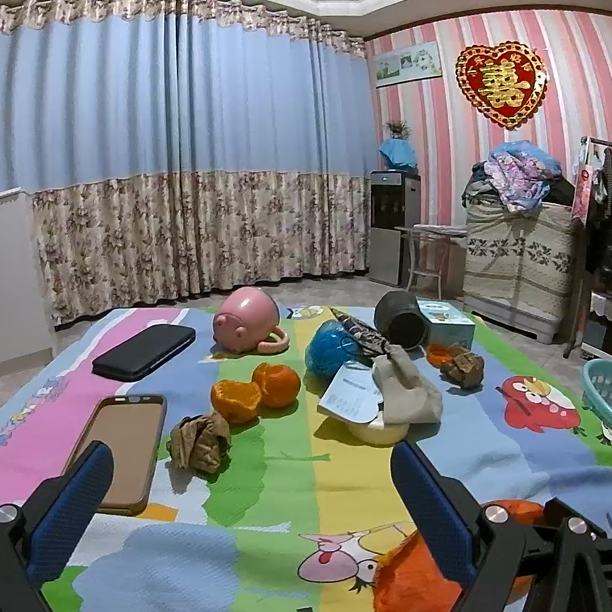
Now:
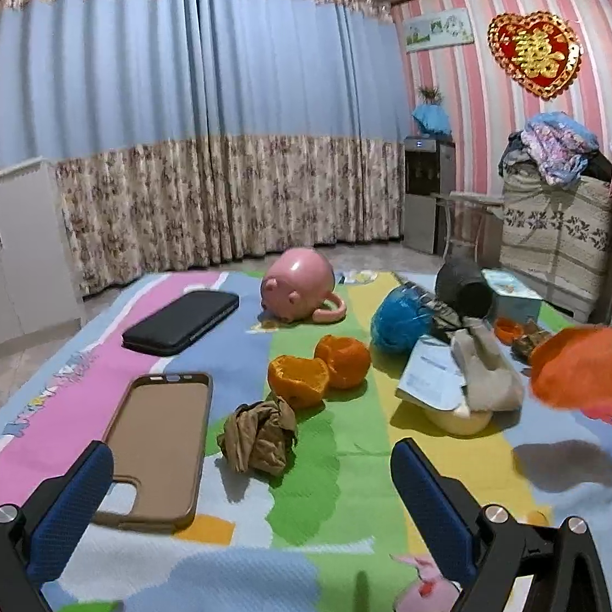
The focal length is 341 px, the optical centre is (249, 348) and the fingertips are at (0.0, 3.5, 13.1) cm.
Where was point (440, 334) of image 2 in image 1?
[365, 360]
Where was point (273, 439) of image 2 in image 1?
[209, 444]
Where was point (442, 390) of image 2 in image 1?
[359, 407]
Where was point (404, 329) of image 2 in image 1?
[331, 356]
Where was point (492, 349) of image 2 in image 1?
[409, 370]
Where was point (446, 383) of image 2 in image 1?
[364, 401]
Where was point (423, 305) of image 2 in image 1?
[348, 335]
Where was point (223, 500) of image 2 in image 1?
[169, 493]
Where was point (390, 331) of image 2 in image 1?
[320, 359]
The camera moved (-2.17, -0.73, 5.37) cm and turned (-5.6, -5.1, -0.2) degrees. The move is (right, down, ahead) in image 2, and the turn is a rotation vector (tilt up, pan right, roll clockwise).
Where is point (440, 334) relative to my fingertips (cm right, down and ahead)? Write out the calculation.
Match in image 1: (365, 360)
Lens distortion: too large to triangulate
Depth ~ 27.3 cm
Right of the camera ~ 17.2 cm
Down from the camera ~ -1.2 cm
From the fingertips = (right, down, depth) - fingertips = (17.2, -1.2, 27.3) - (0.0, 3.5, 13.1) = (17.2, -4.7, 14.2) cm
Between the fingers? no
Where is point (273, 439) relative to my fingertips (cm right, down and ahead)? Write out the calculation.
Match in image 1: (209, 444)
Lens distortion: too large to triangulate
Depth ~ 19.4 cm
Right of the camera = (x - centre x) * depth / focal length = (273 - 249) * 19.4 / 341 = 1.4 cm
Down from the camera = (y - centre y) * depth / focal length = (439 - 348) * 19.4 / 341 = 5.2 cm
From the fingertips = (right, down, depth) - fingertips = (1.4, 5.2, 19.4) - (0.0, 3.5, 13.1) = (1.4, 1.7, 6.3) cm
Between the fingers? no
